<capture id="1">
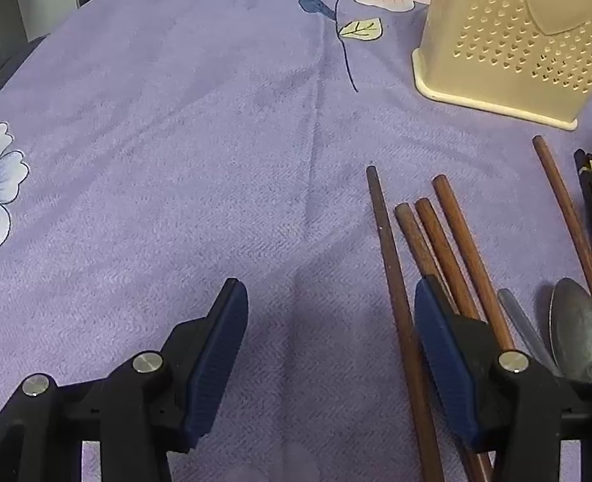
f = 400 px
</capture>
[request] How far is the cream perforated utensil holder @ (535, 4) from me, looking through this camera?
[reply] 166 mm.
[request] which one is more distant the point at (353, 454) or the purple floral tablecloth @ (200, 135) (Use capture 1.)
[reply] The purple floral tablecloth @ (200, 135).
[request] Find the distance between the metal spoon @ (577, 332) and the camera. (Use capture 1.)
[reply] 148 mm.
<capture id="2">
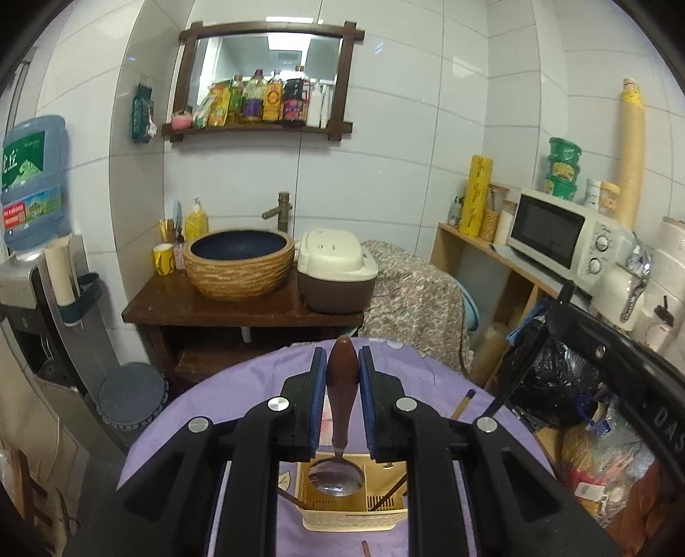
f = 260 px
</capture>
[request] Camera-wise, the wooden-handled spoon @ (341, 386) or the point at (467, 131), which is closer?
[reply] The wooden-handled spoon @ (341, 386).
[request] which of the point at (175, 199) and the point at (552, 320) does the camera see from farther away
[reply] The point at (175, 199).
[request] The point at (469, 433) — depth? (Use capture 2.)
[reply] 63 mm.
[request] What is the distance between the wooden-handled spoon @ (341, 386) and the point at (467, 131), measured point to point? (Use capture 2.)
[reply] 1345 mm.
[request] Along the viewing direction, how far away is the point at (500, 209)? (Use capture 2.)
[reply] 930 mm.
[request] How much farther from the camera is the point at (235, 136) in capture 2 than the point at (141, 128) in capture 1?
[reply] 639 mm.
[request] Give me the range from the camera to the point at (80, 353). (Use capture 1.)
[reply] 145 mm.
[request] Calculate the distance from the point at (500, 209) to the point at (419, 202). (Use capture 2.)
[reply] 380 mm.
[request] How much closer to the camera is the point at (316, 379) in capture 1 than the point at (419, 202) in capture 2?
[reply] 992 mm.
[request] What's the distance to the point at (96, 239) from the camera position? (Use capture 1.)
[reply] 173 mm.
